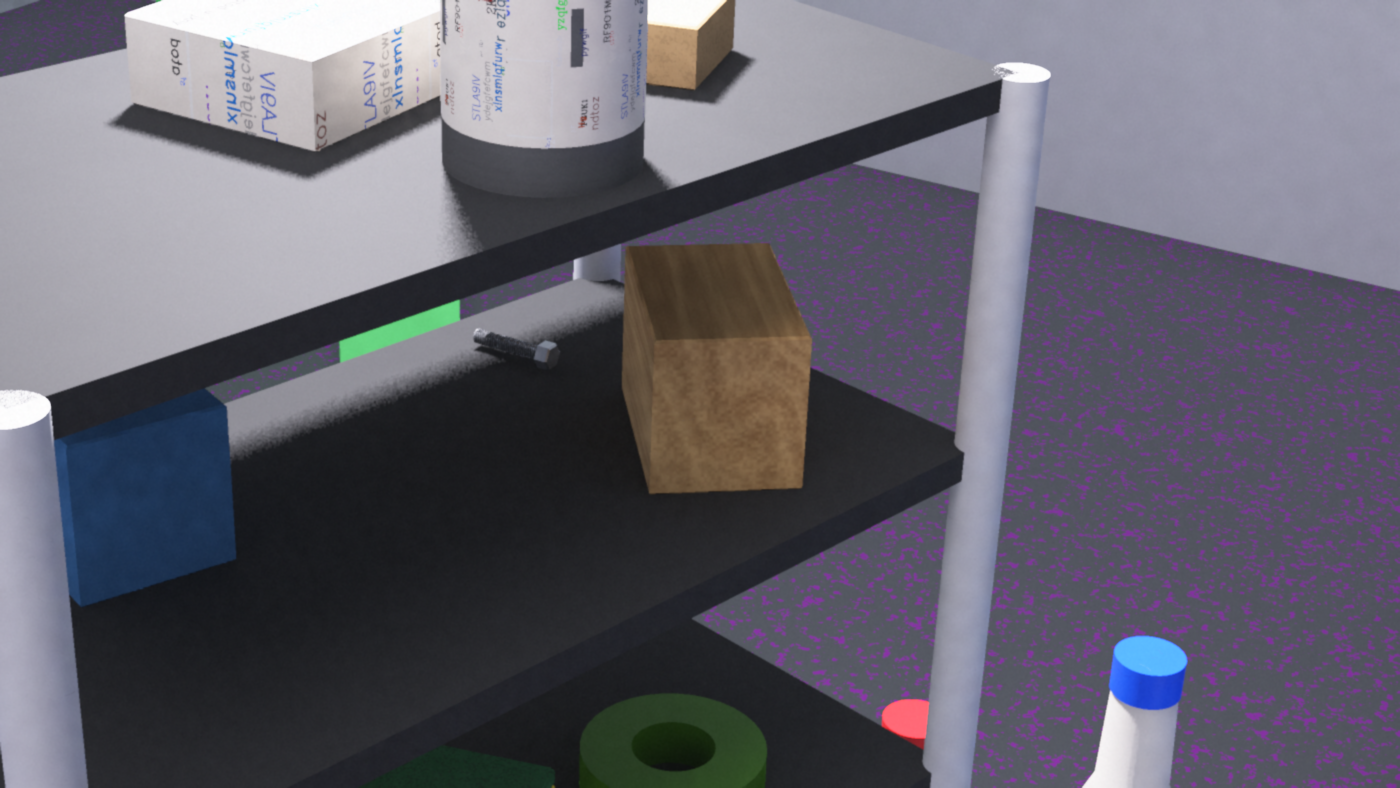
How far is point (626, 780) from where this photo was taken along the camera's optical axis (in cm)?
84.5

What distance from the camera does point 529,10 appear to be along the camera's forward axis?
24.68 inches

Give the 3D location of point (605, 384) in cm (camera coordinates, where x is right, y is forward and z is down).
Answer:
(-3.6, 86.4, -0.4)

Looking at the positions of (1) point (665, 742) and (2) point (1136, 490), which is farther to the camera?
(2) point (1136, 490)

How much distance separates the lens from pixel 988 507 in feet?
2.734

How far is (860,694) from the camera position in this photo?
8.903ft

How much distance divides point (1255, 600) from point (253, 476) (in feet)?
7.649

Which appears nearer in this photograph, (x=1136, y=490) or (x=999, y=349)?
(x=999, y=349)

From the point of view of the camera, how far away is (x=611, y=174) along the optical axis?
658 mm

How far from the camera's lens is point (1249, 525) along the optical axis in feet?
10.222

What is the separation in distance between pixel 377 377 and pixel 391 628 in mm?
175

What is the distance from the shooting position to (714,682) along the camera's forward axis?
93.9 centimetres

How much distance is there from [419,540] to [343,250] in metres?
0.167

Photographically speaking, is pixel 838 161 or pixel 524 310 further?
pixel 524 310

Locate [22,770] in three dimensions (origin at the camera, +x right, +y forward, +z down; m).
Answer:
(-0.165, 0.557, 0.092)

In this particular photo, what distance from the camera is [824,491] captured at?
796 millimetres

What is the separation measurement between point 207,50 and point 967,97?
9.64 inches
